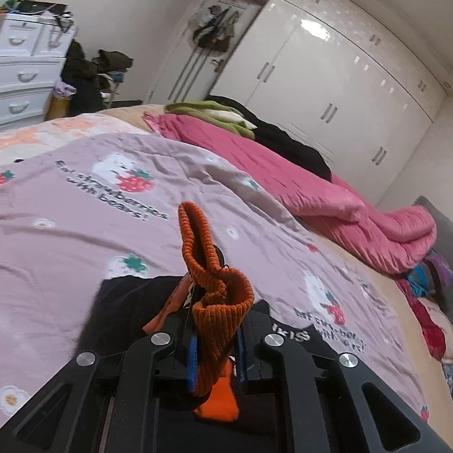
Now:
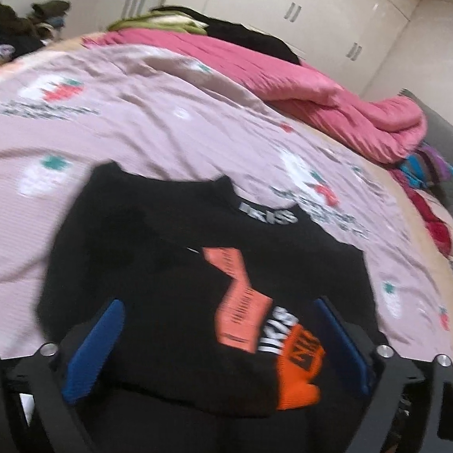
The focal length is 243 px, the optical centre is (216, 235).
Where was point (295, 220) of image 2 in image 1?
[309, 338]
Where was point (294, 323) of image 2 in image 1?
hidden
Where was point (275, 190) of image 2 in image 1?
[297, 311]
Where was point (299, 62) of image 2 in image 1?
[330, 176]
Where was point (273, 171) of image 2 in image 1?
[297, 293]
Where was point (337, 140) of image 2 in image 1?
[353, 254]
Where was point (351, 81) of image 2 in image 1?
[373, 186]
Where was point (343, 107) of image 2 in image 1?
[362, 222]
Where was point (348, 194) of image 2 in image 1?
[353, 312]
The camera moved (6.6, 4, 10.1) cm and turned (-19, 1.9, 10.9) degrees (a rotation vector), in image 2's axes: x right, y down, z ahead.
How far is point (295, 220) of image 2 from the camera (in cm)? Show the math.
Match in image 1: (309, 338)
Lens distortion: too large to triangulate
Depth by eye ≈ 35.1 cm
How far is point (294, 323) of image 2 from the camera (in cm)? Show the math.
Match in image 1: hidden, so can't triangulate
Depth by eye ≈ 22.3 cm
